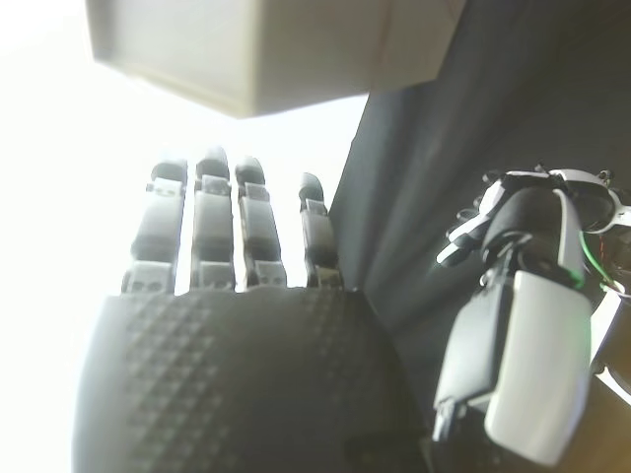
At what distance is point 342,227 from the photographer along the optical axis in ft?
3.02

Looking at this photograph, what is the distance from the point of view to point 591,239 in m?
0.44
